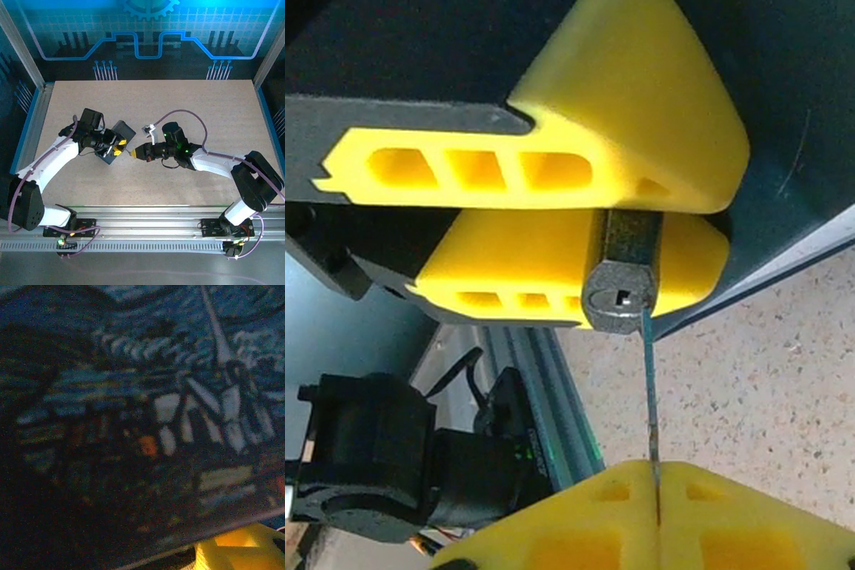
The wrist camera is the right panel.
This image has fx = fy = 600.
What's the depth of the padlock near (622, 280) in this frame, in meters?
Relative to the camera, the padlock near (622, 280) sits at a depth of 0.10 meters.
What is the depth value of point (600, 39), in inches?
The estimated depth of point (600, 39) from the camera is 3 inches.
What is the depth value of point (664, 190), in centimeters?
The distance between the lens and point (664, 190) is 9 centimeters.
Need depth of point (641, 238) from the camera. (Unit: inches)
Point (641, 238) is at a depth of 4 inches.
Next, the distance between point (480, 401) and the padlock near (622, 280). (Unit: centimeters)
Measured in 3D, the distance from point (480, 401) to the padlock near (622, 280) is 43 centimeters.
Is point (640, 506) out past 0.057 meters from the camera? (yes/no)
Yes
